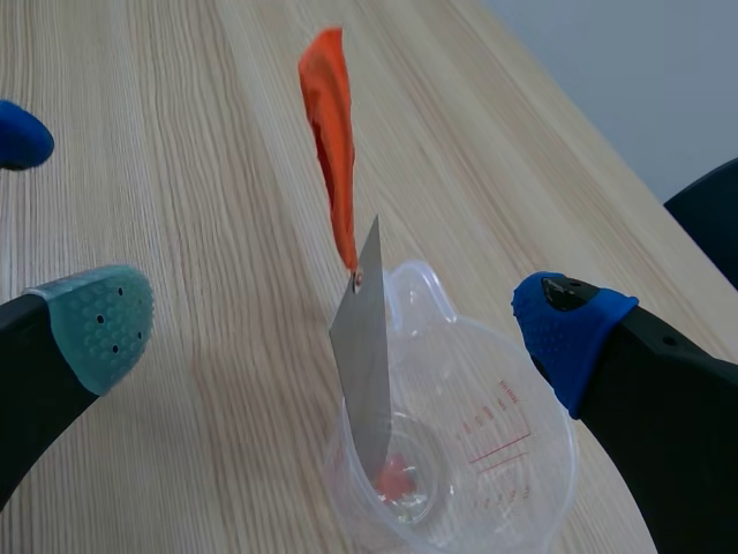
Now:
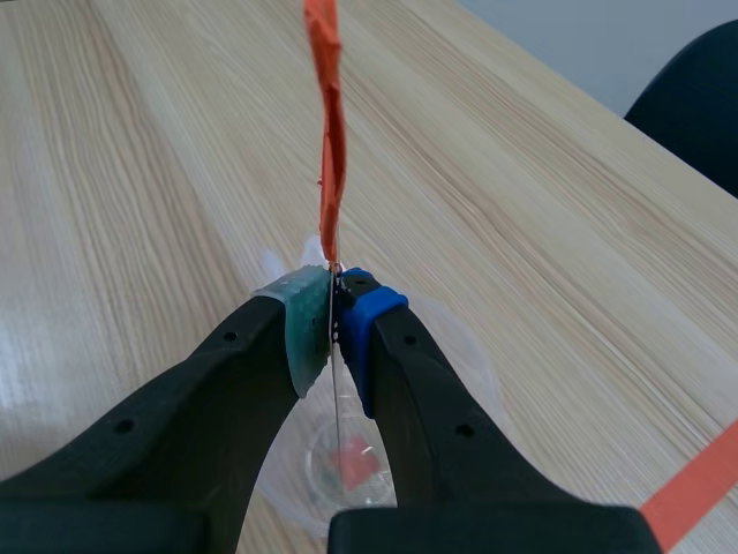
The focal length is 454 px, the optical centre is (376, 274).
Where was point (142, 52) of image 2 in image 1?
[241, 25]
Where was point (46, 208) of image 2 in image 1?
[131, 155]
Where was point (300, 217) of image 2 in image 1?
[370, 228]
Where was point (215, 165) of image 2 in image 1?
[297, 156]
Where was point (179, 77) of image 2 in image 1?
[273, 60]
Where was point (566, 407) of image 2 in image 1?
[585, 471]
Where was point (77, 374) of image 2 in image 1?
hidden
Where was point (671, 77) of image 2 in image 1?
[712, 184]
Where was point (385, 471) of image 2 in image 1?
[422, 494]
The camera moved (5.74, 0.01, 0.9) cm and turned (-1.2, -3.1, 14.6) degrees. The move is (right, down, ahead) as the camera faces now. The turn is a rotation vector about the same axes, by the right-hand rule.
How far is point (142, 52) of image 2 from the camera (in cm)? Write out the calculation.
In image 1: (241, 25)
Lens distortion: small
Without the rotation = (241, 25) rotated by (1.2, 3.1, -14.6) degrees = (207, 56)
Shift in x = 207 - 142 = 65 px
Pixels from centre = 207 - 376 = -169 px
Depth = (focal length · move right - pixels from centre · move ahead) / shift = (454 · 5.74 - (-169) · 0.9) / 65 = (2605.96 - (-152.1)) / 65 = 2758.06 / 65 = 42.4 cm
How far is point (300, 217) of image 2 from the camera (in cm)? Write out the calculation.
In image 1: (370, 228)
Lens distortion: small
Without the rotation = (370, 228) rotated by (1.2, 3.1, -14.6) degrees = (382, 218)
Shift in x = 382 - 300 = 82 px
Pixels from centre = 382 - 376 = 6 px
Depth = (focal length · move right - pixels from centre · move ahead) / shift = (454 · 5.74 - 6 · 0.9) / 82 = (2605.96 - 5.4) / 82 = 2600.56 / 82 = 31.7 cm
